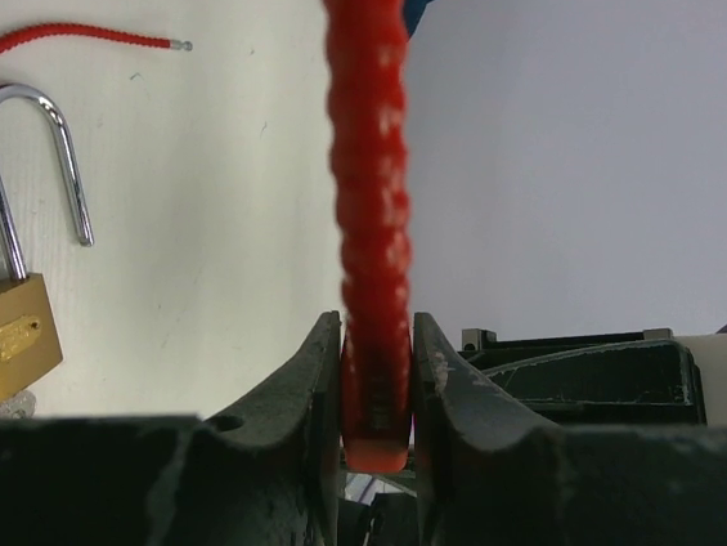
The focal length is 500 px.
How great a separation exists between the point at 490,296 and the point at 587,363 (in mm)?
615

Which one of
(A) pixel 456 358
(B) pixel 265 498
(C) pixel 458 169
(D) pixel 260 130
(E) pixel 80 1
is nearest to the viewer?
(B) pixel 265 498

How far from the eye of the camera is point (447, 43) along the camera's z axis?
2.546 feet

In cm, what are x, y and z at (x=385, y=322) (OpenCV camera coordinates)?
(0.5, 1.0, 10.1)

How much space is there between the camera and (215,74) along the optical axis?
0.345 m

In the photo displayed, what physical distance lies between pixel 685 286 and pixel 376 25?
0.746 meters

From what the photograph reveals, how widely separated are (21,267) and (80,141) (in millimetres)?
70

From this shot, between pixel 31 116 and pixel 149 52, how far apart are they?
0.284 feet

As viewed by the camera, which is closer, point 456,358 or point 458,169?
point 456,358

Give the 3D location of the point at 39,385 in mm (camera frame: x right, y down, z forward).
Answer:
(-156, 54, 249)

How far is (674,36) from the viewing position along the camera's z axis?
2.172 feet

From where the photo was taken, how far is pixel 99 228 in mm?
271

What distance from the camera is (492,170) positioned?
2.495ft

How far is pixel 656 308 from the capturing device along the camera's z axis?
68.8cm

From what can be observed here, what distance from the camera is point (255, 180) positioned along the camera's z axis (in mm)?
406

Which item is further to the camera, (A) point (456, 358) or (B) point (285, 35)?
(B) point (285, 35)

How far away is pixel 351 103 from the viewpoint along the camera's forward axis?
0.086 meters

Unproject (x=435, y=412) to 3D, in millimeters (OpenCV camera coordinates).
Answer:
(11, 22, 79)

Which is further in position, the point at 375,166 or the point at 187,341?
the point at 187,341

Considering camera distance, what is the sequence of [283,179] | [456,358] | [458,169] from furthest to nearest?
[458,169] → [283,179] → [456,358]

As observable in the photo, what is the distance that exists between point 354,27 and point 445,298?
0.733 meters

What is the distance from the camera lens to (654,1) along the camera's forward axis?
0.668m

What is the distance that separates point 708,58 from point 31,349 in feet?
2.677
